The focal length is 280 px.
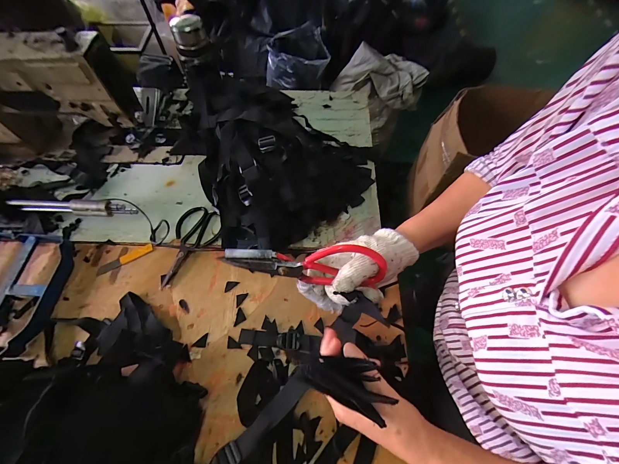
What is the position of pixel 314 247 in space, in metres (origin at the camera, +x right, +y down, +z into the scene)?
(0.010, 0.032, 0.568)

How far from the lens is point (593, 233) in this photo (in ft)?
0.58

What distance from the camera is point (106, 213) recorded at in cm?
55.2

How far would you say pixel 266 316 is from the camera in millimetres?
510

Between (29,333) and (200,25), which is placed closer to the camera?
(29,333)

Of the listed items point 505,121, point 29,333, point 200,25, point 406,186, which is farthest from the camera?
point 406,186

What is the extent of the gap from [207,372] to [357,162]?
0.53 metres

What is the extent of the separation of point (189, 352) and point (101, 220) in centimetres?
34.1

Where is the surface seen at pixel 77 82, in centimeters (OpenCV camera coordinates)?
(-42.8, -27.5, 50.9)

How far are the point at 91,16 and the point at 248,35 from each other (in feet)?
2.72

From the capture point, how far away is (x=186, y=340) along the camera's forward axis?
19.17 inches

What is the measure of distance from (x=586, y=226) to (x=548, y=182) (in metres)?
0.07

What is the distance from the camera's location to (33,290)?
49.3cm

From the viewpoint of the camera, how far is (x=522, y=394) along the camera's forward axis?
0.694 ft

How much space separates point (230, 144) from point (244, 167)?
0.177 ft

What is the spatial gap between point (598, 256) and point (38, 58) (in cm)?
78.2

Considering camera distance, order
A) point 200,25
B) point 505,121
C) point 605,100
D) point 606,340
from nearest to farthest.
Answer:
point 606,340 < point 605,100 < point 200,25 < point 505,121

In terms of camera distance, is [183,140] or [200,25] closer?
[200,25]

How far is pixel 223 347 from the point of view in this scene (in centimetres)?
48.4

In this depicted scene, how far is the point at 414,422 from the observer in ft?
0.90

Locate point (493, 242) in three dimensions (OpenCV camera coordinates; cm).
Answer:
(17.4, 1.0, 26.1)

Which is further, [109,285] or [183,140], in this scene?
[183,140]

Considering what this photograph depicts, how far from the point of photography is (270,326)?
1.643 ft
